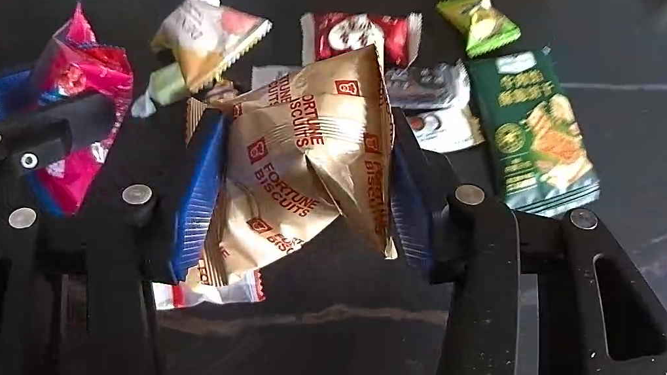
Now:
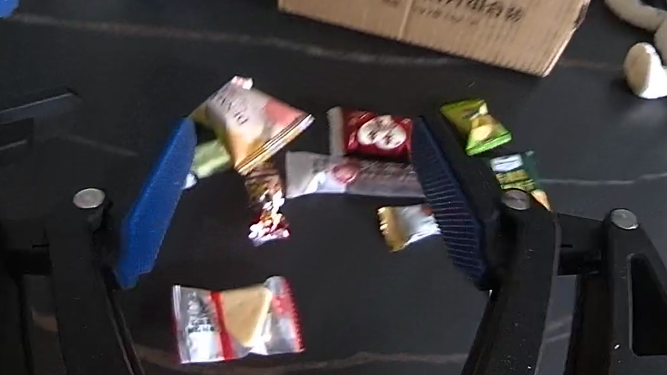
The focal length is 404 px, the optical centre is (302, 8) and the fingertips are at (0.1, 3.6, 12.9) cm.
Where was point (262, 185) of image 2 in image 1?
[217, 103]
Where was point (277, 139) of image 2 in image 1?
[232, 50]
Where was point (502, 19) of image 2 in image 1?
out of view
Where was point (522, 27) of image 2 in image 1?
out of view
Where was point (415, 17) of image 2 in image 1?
out of view
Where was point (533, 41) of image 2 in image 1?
out of view
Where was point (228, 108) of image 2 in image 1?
[182, 24]
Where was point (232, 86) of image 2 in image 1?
[190, 2]
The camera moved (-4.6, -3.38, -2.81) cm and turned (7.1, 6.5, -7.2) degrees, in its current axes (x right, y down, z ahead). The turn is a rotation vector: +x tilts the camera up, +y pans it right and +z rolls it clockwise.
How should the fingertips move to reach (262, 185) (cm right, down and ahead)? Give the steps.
In image 1: (217, 103)
Lens distortion: small
With the camera's turn undone = (217, 103) rotated by (-7.1, -6.5, 7.2) degrees = (148, 146)
Disparity in x = 148 - 262 = -114 px
Pixels from centre = 148 - 302 = -154 px
Depth = (focal length · move right - pixels from centre · move ahead) / disparity = (404 · (-4.6) - (-154) · (-2.81)) / (-114) = (-1858.4 - 432.74) / (-114) = -2291.14 / (-114) = 20.1 cm
Right of the camera ≈ -2.1 cm
Down from the camera ≈ 9.5 cm
From the fingertips = (right, down, depth) - fingertips = (-2.1, 9.5, 20.1) - (0.1, 3.6, 12.9) = (-2.2, 5.9, 7.2) cm
Between the fingers? no
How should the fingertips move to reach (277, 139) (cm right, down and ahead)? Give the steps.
In image 1: (232, 50)
Lens distortion: small
With the camera's turn undone = (232, 50) rotated by (-7.1, -6.5, 7.2) degrees = (174, 91)
Disparity in x = 174 - 277 = -103 px
Pixels from centre = 174 - 302 = -128 px
Depth = (focal length · move right - pixels from centre · move ahead) / disparity = (404 · (-4.6) - (-128) · (-2.81)) / (-103) = (-1858.4 - 359.68) / (-103) = -2218.08 / (-103) = 21.5 cm
Right of the camera ≈ -1.4 cm
Down from the camera ≈ 7.2 cm
From the fingertips = (right, down, depth) - fingertips = (-1.4, 7.2, 21.5) - (0.1, 3.6, 12.9) = (-1.5, 3.6, 8.6) cm
Between the fingers? no
